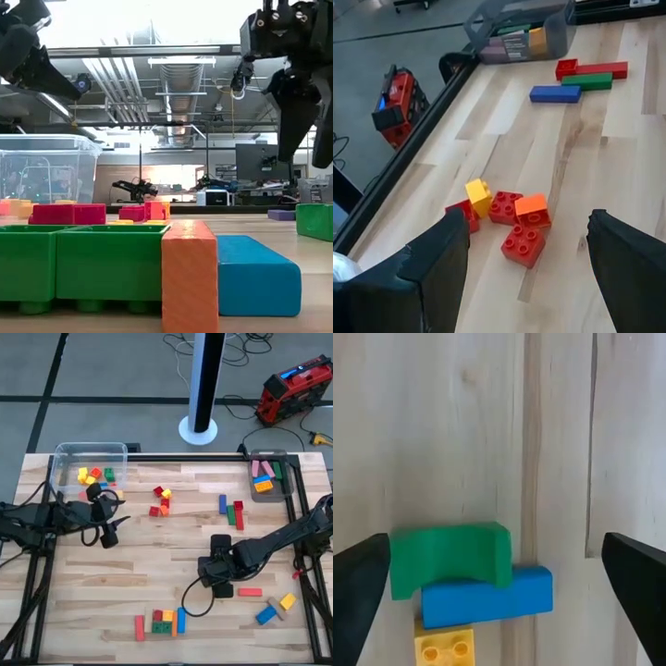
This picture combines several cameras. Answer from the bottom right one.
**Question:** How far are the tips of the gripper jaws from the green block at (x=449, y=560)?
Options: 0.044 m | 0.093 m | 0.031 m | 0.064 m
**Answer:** 0.064 m

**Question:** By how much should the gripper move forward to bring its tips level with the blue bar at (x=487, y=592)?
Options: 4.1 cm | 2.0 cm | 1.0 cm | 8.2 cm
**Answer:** 4.1 cm

